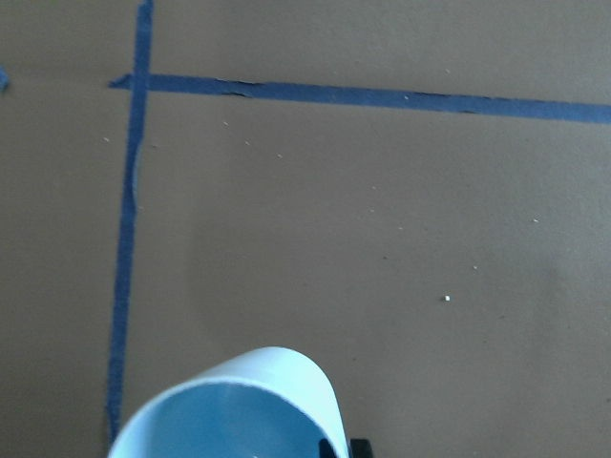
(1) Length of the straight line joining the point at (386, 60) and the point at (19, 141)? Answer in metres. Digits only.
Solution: 0.243
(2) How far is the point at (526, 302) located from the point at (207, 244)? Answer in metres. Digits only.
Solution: 0.202
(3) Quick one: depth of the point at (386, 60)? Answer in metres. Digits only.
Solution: 0.275
